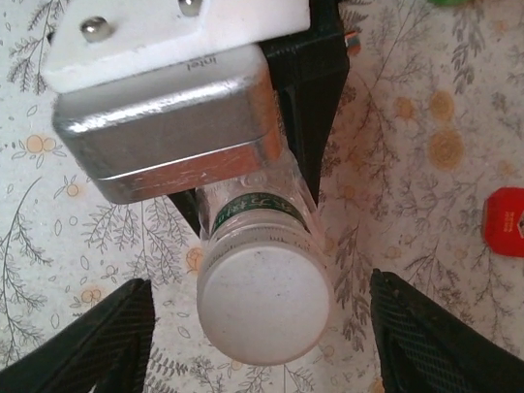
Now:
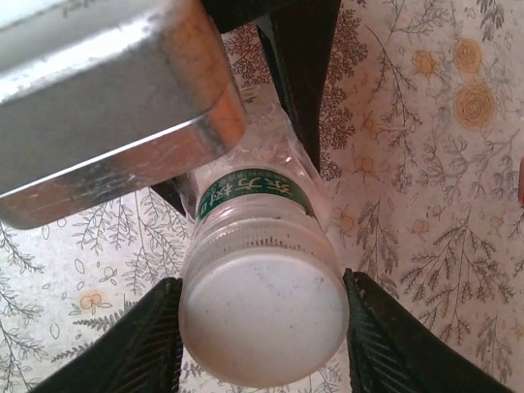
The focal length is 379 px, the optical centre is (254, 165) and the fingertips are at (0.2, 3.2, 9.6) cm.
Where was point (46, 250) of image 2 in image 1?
[56, 245]
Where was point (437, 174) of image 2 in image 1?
[410, 206]
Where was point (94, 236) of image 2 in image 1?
[101, 236]
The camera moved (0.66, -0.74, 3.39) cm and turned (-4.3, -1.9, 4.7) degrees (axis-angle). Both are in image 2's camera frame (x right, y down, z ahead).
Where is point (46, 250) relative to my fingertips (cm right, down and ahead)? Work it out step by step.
In image 1: (56, 245)
Lens distortion: small
Without the rotation = (56, 245) rotated by (4.3, 1.9, -4.7) degrees = (80, 230)
Shift in x = 80 - 46 = 34 px
Pixels from centre = 80 - 254 = -174 px
Depth = (focal length × move right - pixels from centre × move ahead) / shift = (379 × 0.66 - (-174) × 3.39) / 34 = (250.14 - (-589.86)) / 34 = 840 / 34 = 24.7 cm
Right of the camera ≈ -13.7 cm
Down from the camera ≈ 5.6 cm
From the fingertips = (right, down, depth) - fingertips = (-13.7, 5.6, 24.7) - (0.2, 3.2, 9.6) = (-13.9, 2.4, 15.1) cm
Between the fingers? no
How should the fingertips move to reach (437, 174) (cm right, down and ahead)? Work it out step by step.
In image 1: (410, 206)
Lens distortion: small
Without the rotation = (410, 206) rotated by (4.3, 1.9, -4.7) degrees = (426, 164)
Shift in x = 426 - 437 = -11 px
Pixels from centre = 426 - 254 = 172 px
Depth = (focal length × move right - pixels from centre × move ahead) / shift = (379 × 0.66 - 172 × 3.39) / (-11) = (250.14 - 583.08) / (-11) = -332.94 / (-11) = 30.3 cm
Right of the camera ≈ 14.8 cm
Down from the camera ≈ 0.7 cm
From the fingertips = (right, down, depth) - fingertips = (14.8, 0.7, 30.3) - (0.2, 3.2, 9.6) = (14.6, -2.5, 20.7) cm
Between the fingers? no
